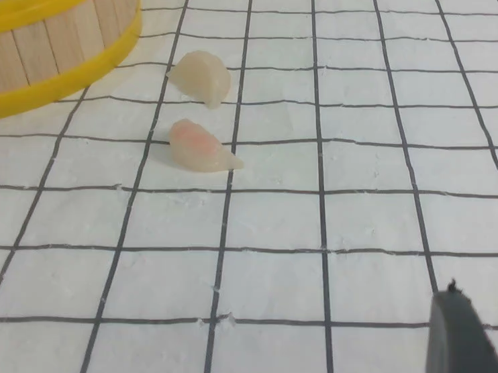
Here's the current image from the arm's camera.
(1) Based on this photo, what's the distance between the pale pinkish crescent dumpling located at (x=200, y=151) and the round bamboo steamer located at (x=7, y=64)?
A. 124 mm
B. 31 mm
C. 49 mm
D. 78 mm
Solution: A.
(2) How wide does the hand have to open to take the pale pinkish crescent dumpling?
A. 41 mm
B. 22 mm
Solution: B.
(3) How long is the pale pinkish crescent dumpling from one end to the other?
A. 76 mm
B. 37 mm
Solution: B.
